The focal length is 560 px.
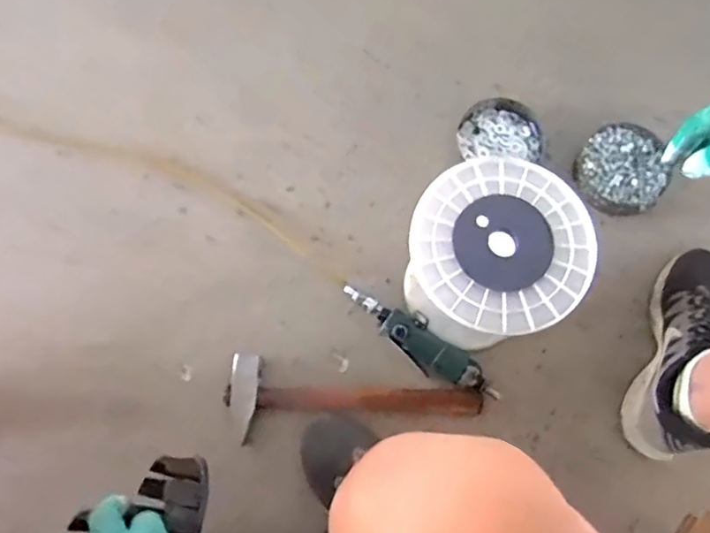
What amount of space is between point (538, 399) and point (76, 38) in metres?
1.00

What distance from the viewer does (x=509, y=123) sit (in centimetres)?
84.0

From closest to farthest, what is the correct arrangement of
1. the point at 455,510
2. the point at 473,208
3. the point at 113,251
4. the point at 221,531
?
the point at 455,510, the point at 473,208, the point at 221,531, the point at 113,251

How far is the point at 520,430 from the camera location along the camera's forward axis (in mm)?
741

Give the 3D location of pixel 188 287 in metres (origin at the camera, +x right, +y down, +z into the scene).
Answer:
(-0.231, 0.029, 0.799)

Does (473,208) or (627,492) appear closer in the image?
(473,208)

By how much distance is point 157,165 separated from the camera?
2.715 feet

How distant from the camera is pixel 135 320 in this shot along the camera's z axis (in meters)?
0.79

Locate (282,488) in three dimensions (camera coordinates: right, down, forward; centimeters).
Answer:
(-9.3, 28.6, 73.6)

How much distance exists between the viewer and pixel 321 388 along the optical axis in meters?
0.76

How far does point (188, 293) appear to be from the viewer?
0.80m

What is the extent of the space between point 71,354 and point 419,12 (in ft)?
2.32

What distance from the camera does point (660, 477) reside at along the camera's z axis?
70.8 cm

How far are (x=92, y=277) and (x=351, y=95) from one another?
46.3cm

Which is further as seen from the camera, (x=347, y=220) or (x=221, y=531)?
(x=347, y=220)

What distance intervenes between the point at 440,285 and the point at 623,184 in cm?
39.7

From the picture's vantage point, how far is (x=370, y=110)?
0.87m

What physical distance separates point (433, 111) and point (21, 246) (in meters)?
0.63

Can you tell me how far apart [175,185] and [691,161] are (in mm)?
653

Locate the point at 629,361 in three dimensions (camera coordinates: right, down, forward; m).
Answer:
(0.370, 0.128, 0.748)

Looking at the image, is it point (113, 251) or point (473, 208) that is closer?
point (473, 208)

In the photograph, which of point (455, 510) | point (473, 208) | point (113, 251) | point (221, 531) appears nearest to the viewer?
point (455, 510)

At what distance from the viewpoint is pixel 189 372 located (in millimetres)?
774
